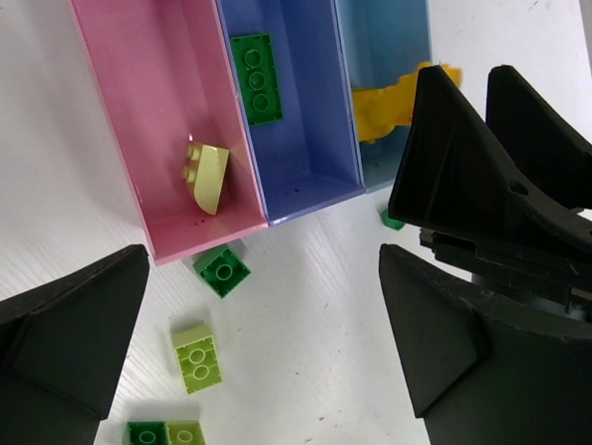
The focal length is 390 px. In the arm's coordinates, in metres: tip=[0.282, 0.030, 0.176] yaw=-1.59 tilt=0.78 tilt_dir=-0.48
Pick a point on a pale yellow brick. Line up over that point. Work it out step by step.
Pale yellow brick: pixel (208, 176)
Where the gripper would land: (183, 193)
Gap right in the picture ≈ 0.014 m
Gap up in the picture ≈ 0.015 m
Picture right, in the arm's axes = (cos(yaw), sin(yaw)) = (cos(-1.59), sin(-1.59)) = (-0.019, -1.000)
Picture up, in the arm's axes = (-sin(yaw), cos(yaw)) = (1.000, -0.019)
Move = gap right × picture right + gap up × picture up = 0.014 × (-0.019, -1.000) + 0.015 × (1.000, -0.019) = (0.015, -0.014) m
Target = tip + move = (0.282, 0.030) + (0.015, -0.014) = (0.297, 0.016) m
Length of the move = √(0.015² + (-0.014)²) = 0.021 m
Lined up to begin with (within 0.02 m)? 0.021 ≥ 0.02, so no
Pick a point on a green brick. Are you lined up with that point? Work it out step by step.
Green brick: pixel (256, 64)
Where the gripper would land: (183, 193)
Gap right in the picture ≈ 0.057 m
Gap up in the picture ≈ 0.093 m
Picture right, in the arm's axes = (cos(yaw), sin(yaw)) = (cos(-1.59), sin(-1.59)) = (-0.019, -1.000)
Picture up, in the arm's axes = (-sin(yaw), cos(yaw)) = (1.000, -0.019)
Move = gap right × picture right + gap up × picture up = 0.057 × (-0.019, -1.000) + 0.093 × (1.000, -0.019) = (0.092, -0.059) m
Target = tip + move = (0.282, 0.030) + (0.092, -0.059) = (0.374, -0.029) m
Length of the move = √(0.092² + (-0.059)²) = 0.109 m
Lined up (within 0.02 m)? 0.109 ≥ 0.02, so no
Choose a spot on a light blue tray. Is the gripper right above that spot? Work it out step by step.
Light blue tray: pixel (383, 26)
Where the gripper would land: (183, 193)
Gap right in the picture ≈ 0.158 m
Gap up in the picture ≈ 0.125 m
Picture right, in the arm's axes = (cos(yaw), sin(yaw)) = (cos(-1.59), sin(-1.59)) = (-0.019, -1.000)
Picture up, in the arm's axes = (-sin(yaw), cos(yaw)) = (1.000, -0.019)
Move = gap right × picture right + gap up × picture up = 0.158 × (-0.019, -1.000) + 0.125 × (1.000, -0.019) = (0.122, -0.160) m
Target = tip + move = (0.282, 0.030) + (0.122, -0.160) = (0.404, -0.130) m
Length of the move = √(0.122² + (-0.160)²) = 0.201 m
Lined up (within 0.02 m)? 0.201 ≥ 0.02, so no
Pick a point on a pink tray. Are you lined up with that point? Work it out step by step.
Pink tray: pixel (144, 116)
Where the gripper would land: (183, 193)
Gap right in the picture ≈ -0.024 m
Gap up in the picture ≈ 0.056 m
Picture right, in the arm's axes = (cos(yaw), sin(yaw)) = (cos(-1.59), sin(-1.59)) = (-0.019, -1.000)
Picture up, in the arm's axes = (-sin(yaw), cos(yaw)) = (1.000, -0.019)
Move = gap right × picture right + gap up × picture up = -0.024 × (-0.019, -1.000) + 0.056 × (1.000, -0.019) = (0.056, 0.023) m
Target = tip + move = (0.282, 0.030) + (0.056, 0.023) = (0.338, 0.053) m
Length of the move = √(0.056² + 0.023²) = 0.061 m
Lined up (within 0.02 m)? 0.061 ≥ 0.02, so no
